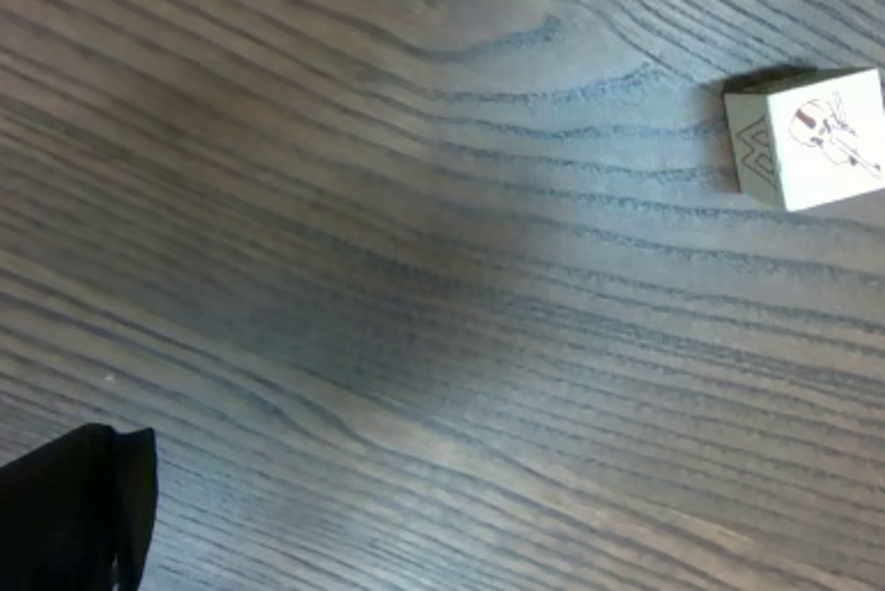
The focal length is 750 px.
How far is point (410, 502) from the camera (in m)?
0.225
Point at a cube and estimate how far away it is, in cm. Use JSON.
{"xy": [807, 120], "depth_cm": 18.7}
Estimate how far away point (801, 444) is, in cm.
23.5
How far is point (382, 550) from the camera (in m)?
0.227
